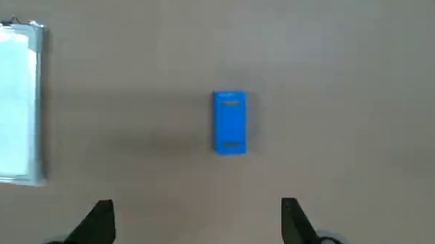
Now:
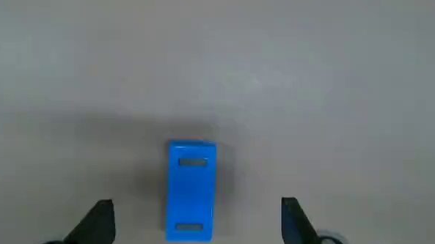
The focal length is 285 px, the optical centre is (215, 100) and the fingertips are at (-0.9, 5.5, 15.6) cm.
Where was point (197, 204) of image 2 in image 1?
[236, 131]
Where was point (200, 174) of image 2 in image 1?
[236, 111]
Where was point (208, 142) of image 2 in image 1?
[240, 91]
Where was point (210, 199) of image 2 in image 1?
[244, 127]
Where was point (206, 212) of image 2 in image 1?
[242, 135]
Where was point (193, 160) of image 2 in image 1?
[231, 103]
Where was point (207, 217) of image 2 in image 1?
[242, 138]
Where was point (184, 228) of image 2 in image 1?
[228, 146]
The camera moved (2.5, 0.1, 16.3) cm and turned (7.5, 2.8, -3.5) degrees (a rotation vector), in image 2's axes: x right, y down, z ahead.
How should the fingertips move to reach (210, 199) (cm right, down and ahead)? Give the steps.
In image 1: (244, 127)
Lens distortion: small
Corrected for the turn = (244, 127) rotated by (-7.5, -2.8, 3.5) degrees = (228, 166)
Shift in y = 166 - 199 = -33 px
Pixels from centre = 166 - 100 = 66 px
Depth = (focal length * move down - pixels from centre * move ahead) / shift = (285 * 0.1 - 66 * 16.3) / (-33) = (28.5 - 1075.8) / (-33) = -1047.3 / (-33) = 31.7 cm
Right of the camera = (x - centre x) * depth / focal length = (210 - 215) * 31.7 / 285 = -0.6 cm
Down from the camera = (y - centre y) * depth / focal length = (199 - 100) * 31.7 / 285 = 11.0 cm
From the fingertips = (right, down, depth) - fingertips = (-0.6, 11.0, 31.7) - (-0.9, 5.5, 15.6) = (0.3, 5.5, 16.1) cm
Would the fingertips close on that exact spot? no
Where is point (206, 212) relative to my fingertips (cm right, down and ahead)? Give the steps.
In image 1: (242, 135)
Lens distortion: small
Corrected for the turn = (242, 135) rotated by (-7.5, -2.8, 3.5) degrees = (225, 175)
Shift in y = 175 - 212 = -37 px
Pixels from centre = 175 - 100 = 75 px
Depth = (focal length * move down - pixels from centre * move ahead) / shift = (285 * 0.1 - 75 * 16.3) / (-37) = (28.5 - 1222.5) / (-37) = -1194 / (-37) = 32.3 cm
Right of the camera = (x - centre x) * depth / focal length = (206 - 215) * 32.3 / 285 = -1.0 cm
Down from the camera = (y - centre y) * depth / focal length = (212 - 100) * 32.3 / 285 = 12.7 cm
From the fingertips = (right, down, depth) - fingertips = (-1.0, 12.7, 32.3) - (-0.9, 5.5, 15.6) = (-0.1, 7.2, 16.7) cm
Would the fingertips close on that exact spot? no
